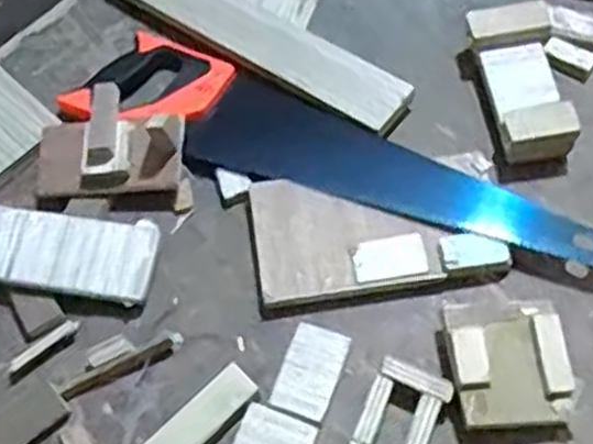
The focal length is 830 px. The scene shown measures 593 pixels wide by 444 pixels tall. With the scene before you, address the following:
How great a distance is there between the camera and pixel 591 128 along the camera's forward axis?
802 millimetres

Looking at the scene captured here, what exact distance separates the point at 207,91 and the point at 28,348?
297 mm

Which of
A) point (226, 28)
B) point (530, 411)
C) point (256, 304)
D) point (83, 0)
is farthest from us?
point (83, 0)

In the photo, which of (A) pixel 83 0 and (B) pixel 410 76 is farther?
(A) pixel 83 0

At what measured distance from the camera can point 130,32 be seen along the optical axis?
880mm

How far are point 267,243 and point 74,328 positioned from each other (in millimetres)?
188

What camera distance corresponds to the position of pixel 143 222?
781 millimetres

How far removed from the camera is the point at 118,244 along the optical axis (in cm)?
75.1

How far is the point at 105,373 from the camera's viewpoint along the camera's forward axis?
0.714m

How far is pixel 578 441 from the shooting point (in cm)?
66.8

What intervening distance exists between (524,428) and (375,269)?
17.8 cm

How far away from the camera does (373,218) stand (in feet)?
2.478

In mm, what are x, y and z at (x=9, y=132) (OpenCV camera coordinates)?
(-293, -91, 850)

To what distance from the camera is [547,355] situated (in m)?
0.665

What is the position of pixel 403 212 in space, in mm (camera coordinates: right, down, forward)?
(98, -9, 762)

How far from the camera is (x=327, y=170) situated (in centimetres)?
79.0

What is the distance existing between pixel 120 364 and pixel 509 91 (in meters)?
0.432

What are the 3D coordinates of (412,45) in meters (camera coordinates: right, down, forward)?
(0.120, -0.183, 0.865)

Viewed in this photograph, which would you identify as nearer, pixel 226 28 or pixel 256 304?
pixel 256 304

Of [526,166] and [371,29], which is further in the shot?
[371,29]

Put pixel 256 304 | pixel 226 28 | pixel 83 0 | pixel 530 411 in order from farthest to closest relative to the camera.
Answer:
1. pixel 83 0
2. pixel 226 28
3. pixel 256 304
4. pixel 530 411

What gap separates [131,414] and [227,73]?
0.341 meters

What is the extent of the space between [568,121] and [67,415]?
1.673 ft
